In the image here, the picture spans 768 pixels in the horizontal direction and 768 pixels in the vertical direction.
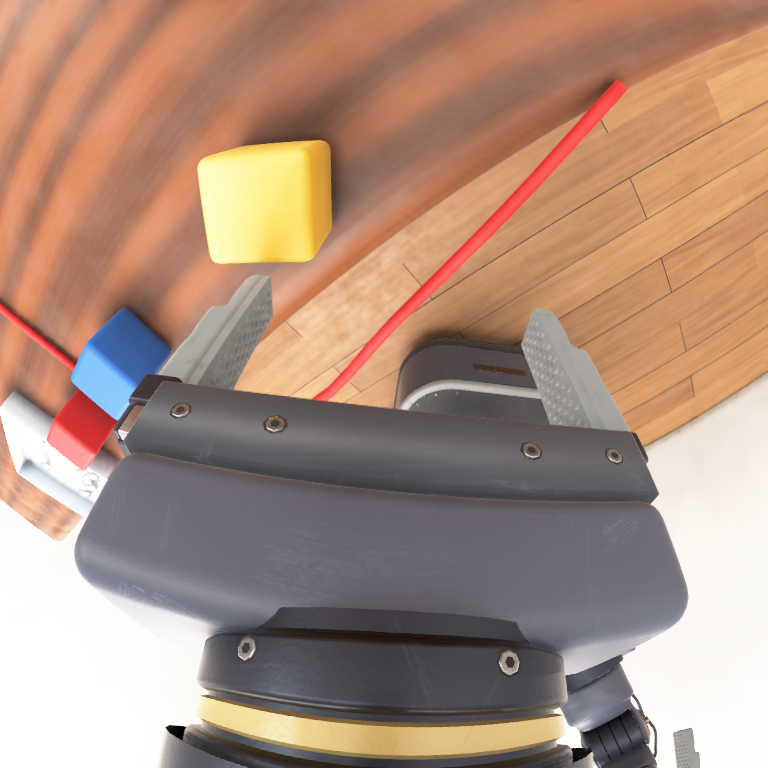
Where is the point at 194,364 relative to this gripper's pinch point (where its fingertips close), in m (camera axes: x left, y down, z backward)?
(0.062, 0.026, 0.058)

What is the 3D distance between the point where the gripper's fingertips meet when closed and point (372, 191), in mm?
71

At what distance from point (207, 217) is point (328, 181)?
6.0 cm

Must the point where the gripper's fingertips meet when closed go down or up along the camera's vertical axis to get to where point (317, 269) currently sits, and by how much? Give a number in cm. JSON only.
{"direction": "up", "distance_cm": 3.4}

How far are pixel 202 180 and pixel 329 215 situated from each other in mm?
67

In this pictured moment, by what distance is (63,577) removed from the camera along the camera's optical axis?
3.990ft

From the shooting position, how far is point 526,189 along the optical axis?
0.553ft

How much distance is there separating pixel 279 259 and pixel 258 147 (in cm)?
5.3

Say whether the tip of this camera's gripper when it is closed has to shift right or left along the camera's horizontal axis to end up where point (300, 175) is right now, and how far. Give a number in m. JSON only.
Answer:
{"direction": "left", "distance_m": 0.040}

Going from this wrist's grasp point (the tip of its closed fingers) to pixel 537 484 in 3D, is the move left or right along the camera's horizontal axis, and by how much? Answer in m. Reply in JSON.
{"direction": "right", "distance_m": 0.021}

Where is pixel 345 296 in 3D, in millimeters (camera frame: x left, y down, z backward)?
(104, -236, -1031)

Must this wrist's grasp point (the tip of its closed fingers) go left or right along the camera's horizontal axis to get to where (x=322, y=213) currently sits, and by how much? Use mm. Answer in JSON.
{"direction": "left", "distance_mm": 35}

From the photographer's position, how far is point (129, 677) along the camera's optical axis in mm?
1192

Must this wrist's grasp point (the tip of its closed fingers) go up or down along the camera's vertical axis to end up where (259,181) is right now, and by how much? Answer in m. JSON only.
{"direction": "up", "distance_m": 0.049}

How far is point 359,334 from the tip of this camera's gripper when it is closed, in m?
0.954

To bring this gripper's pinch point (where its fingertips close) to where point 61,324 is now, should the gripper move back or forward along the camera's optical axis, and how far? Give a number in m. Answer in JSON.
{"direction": "forward", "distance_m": 0.080}

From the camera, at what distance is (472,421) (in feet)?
0.258

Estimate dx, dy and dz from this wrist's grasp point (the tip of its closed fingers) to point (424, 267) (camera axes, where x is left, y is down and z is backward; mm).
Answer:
(-96, -267, -805)

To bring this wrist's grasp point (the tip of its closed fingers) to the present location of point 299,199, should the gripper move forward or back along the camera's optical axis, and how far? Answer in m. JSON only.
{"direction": "back", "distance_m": 0.021}

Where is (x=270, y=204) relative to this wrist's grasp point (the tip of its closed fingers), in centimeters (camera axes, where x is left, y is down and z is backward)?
(5.3, -4.1, 2.0)
